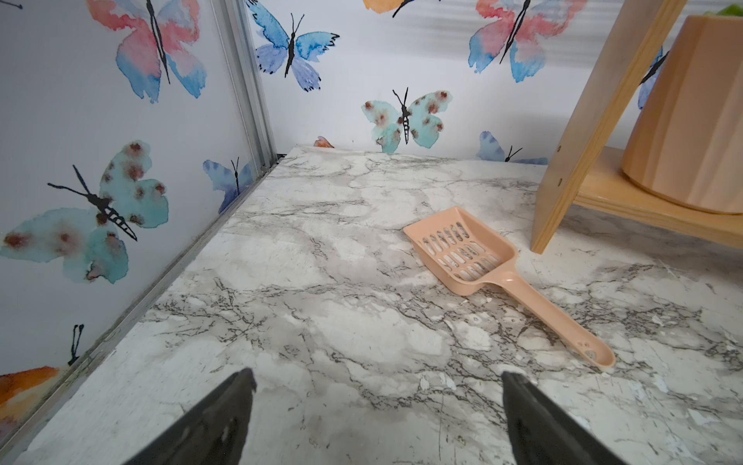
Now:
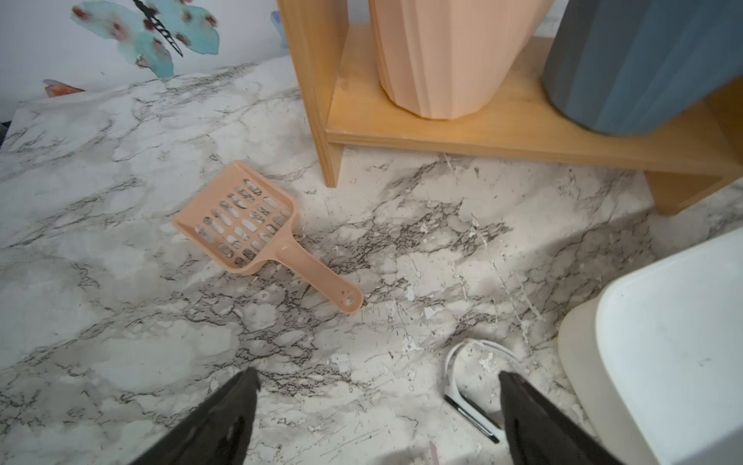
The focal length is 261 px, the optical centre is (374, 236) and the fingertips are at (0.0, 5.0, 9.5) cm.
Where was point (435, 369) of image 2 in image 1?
out of view
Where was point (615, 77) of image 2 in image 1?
out of view
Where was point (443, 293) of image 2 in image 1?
[712, 402]
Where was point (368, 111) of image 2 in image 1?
[616, 189]
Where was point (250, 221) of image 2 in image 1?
[458, 255]
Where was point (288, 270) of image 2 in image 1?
[500, 305]
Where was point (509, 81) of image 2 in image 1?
out of view
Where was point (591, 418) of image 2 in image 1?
out of view
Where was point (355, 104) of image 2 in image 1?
[599, 182]
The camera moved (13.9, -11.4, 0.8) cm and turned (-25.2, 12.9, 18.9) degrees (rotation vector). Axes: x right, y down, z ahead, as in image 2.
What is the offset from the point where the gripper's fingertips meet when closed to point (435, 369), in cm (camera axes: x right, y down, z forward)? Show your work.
Match in image 1: out of view, so can't triangulate
Depth by eye ≈ 22.0 cm
Right of the camera ≈ 5.1 cm
Down from the camera ≈ 10.4 cm
From the fingertips = (right, down, depth) − fingertips = (5.1, 10.4, 22.0) − (0.0, 5.0, 9.5) = (5.1, 5.4, 12.5) cm
Between the fingers? no
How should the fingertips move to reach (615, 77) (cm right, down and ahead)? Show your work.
Match in image 1: out of view, so can't triangulate
Depth by eye ≈ 17.8 cm
Right of the camera ≈ 16.5 cm
Down from the camera ≈ -10.2 cm
From the fingertips = (right, down, depth) − fingertips = (16.5, -10.2, 17.8) − (0.0, 5.0, 9.5) = (16.5, -15.2, 8.3) cm
Between the fingers? no
